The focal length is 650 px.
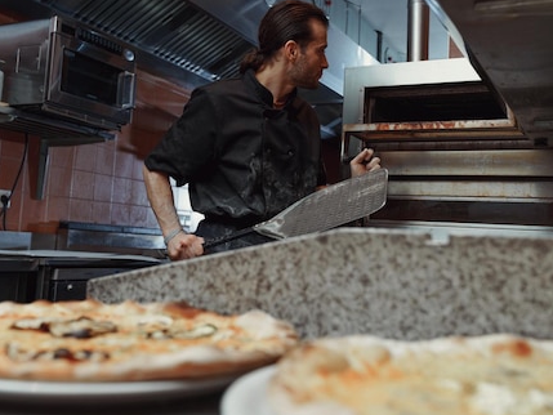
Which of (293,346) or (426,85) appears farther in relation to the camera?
(426,85)

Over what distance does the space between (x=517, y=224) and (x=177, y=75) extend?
2.60m

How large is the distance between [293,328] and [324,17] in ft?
6.53

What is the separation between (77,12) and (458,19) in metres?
2.64

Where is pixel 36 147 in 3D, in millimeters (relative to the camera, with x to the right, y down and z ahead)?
(-1340, -336, 3691)

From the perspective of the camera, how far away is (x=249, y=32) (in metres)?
4.01

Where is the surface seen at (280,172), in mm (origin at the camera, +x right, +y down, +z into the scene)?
(15, -136, 2506)

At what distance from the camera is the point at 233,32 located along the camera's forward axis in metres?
3.95

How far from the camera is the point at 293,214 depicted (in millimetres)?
1842

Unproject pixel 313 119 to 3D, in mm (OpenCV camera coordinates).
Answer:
(161, -380, 2792)

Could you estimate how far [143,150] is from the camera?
14.6ft

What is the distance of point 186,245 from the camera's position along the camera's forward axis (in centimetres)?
214

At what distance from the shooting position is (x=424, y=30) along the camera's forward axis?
13.8 feet

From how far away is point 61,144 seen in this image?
146 inches

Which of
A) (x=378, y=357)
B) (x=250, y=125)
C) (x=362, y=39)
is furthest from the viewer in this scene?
(x=362, y=39)

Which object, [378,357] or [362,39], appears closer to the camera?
[378,357]

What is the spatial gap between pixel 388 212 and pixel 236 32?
1.56 meters

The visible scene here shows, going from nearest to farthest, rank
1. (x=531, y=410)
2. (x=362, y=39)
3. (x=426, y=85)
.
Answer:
(x=531, y=410) < (x=426, y=85) < (x=362, y=39)

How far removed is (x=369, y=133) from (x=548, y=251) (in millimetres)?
2278

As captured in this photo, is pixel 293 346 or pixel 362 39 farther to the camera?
pixel 362 39

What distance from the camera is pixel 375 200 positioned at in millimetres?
2019

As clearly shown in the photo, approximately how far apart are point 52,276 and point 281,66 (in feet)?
4.28

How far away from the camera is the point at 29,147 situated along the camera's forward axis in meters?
3.65
